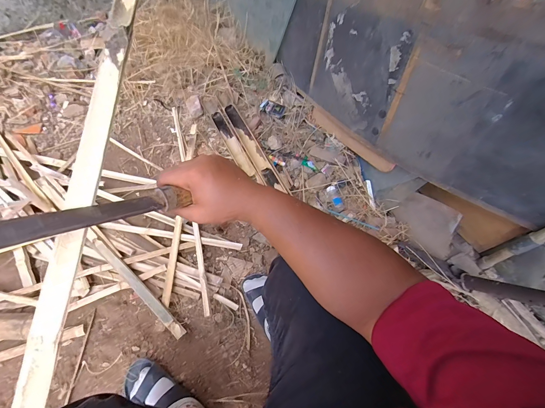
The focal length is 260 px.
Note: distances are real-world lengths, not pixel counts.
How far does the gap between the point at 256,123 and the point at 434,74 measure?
648 millimetres

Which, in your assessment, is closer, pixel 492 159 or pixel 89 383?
pixel 492 159

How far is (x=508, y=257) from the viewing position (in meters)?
0.79

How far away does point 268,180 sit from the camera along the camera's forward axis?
39.44 inches

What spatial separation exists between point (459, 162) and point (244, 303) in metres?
0.72

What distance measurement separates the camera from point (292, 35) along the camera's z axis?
1.15m

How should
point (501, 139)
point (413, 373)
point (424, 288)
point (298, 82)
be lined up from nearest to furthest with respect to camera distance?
point (413, 373)
point (424, 288)
point (501, 139)
point (298, 82)

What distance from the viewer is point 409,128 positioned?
0.77m

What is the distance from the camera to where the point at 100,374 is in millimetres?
704

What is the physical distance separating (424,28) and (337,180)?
0.52 meters

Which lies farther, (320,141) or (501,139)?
(320,141)

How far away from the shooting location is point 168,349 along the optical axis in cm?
73.1

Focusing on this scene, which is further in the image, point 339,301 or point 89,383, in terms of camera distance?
point 89,383

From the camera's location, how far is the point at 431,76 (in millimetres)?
663

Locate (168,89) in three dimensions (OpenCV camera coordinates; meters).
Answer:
(-0.489, -0.539, 1.227)

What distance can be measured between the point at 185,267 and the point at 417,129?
805mm

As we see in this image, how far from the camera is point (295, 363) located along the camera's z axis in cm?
37.6

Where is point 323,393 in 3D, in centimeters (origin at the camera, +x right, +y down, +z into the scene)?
(6.9, 25.8, 35.5)

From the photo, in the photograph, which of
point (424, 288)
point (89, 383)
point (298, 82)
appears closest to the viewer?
point (424, 288)

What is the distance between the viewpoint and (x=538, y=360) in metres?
0.21

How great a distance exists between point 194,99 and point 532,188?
3.854ft

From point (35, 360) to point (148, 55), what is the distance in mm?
1345

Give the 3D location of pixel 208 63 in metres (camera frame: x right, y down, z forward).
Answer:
(-0.314, -0.687, 1.268)
